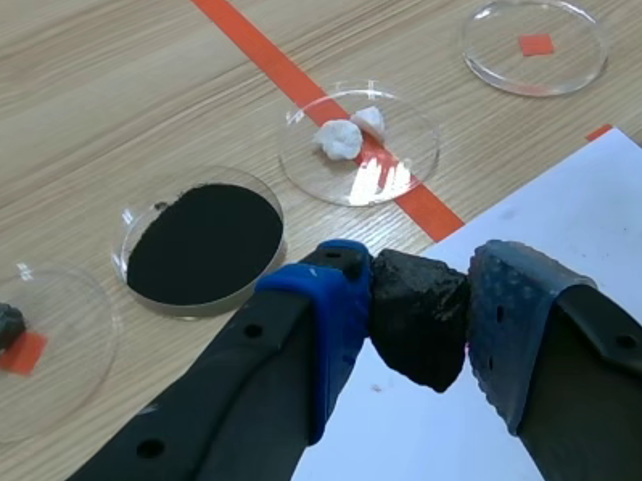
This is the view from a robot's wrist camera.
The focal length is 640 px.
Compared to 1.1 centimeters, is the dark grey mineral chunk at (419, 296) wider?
yes
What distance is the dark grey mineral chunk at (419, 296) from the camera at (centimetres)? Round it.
14 centimeters
